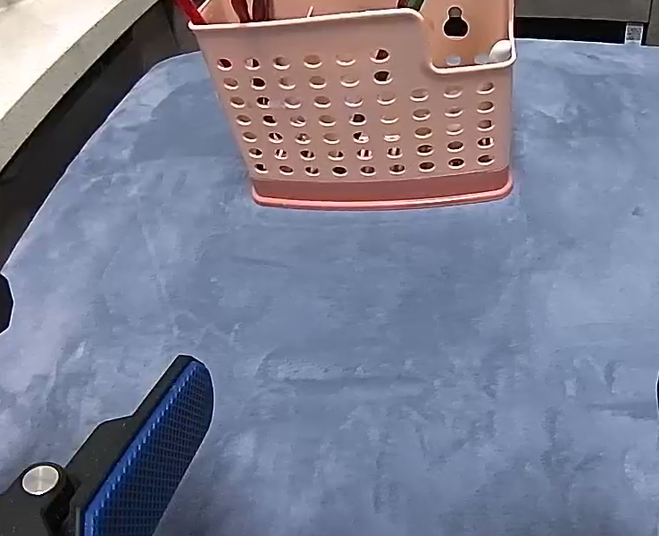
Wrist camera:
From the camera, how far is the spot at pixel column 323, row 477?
The depth is 10.5in.

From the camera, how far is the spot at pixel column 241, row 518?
The depth is 10.3in.

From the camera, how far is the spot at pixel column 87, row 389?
The depth is 13.0in.

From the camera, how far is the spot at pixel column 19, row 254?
The depth is 16.9in.

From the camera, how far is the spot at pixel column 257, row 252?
The depth is 14.7in.

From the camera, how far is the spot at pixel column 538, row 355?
The depth is 11.1in.

